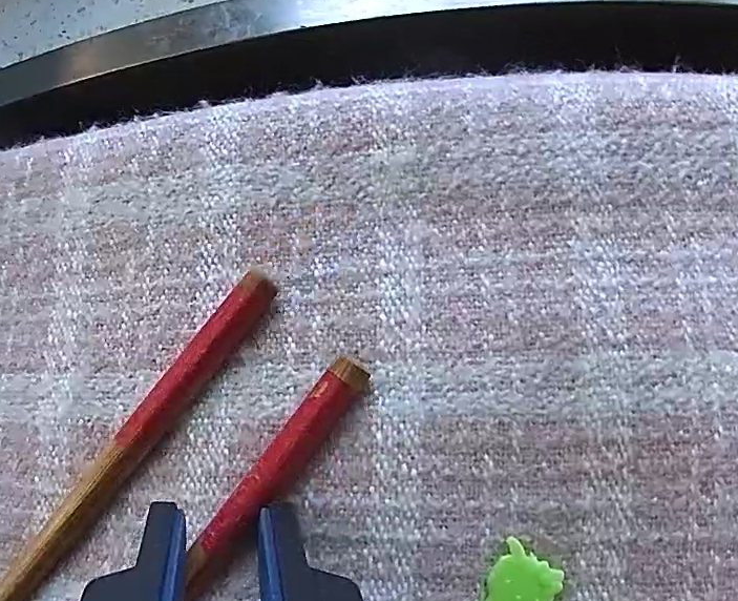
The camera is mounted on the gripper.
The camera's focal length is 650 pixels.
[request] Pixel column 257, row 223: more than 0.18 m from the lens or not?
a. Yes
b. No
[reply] b. No
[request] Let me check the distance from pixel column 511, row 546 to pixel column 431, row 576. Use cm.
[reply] 1.6 cm
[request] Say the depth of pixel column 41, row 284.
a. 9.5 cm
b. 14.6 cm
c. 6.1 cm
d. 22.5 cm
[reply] b. 14.6 cm
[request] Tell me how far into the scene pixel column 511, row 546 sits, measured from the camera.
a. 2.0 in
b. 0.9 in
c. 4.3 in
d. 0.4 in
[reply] c. 4.3 in
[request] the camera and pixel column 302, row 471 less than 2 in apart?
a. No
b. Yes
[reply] a. No
